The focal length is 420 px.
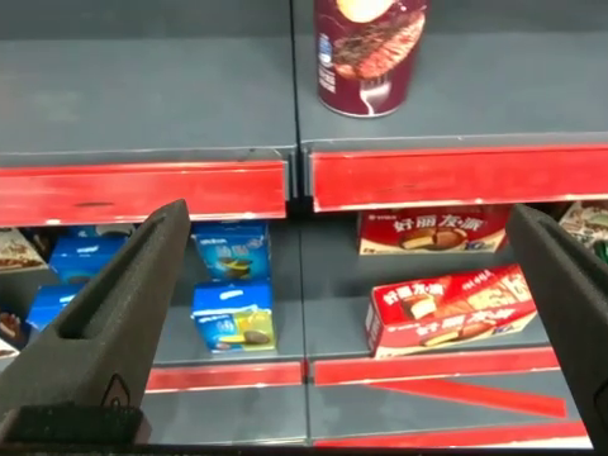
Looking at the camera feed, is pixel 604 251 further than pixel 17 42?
Yes

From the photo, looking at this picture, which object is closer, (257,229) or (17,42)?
(17,42)

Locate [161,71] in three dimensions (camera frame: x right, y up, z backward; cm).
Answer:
(-10.9, 12.0, -32.3)

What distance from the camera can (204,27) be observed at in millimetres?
356

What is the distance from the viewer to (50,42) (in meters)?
0.342

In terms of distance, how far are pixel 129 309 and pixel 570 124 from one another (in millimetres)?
284

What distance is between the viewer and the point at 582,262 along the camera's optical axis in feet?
0.307

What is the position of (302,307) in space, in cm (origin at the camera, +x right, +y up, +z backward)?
(-0.2, -10.8, -56.9)

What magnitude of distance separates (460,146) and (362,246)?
1.152 feet

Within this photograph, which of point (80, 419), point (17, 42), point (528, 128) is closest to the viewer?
point (80, 419)

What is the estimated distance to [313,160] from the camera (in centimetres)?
25.8

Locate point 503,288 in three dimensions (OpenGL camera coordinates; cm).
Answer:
(23.6, -7.1, -48.3)

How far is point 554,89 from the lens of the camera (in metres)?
0.282

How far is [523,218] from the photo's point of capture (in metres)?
0.113

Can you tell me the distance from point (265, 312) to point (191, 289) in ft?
0.541

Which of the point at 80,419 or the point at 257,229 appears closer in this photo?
the point at 80,419

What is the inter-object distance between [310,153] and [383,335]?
0.284m

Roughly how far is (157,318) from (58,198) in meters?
0.198

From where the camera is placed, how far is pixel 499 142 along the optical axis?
260 mm

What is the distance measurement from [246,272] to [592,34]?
44.3 cm

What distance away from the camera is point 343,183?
26.2 centimetres

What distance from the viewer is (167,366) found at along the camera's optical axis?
51.9 cm

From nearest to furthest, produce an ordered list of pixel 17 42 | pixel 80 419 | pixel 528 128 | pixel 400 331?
pixel 80 419
pixel 528 128
pixel 17 42
pixel 400 331
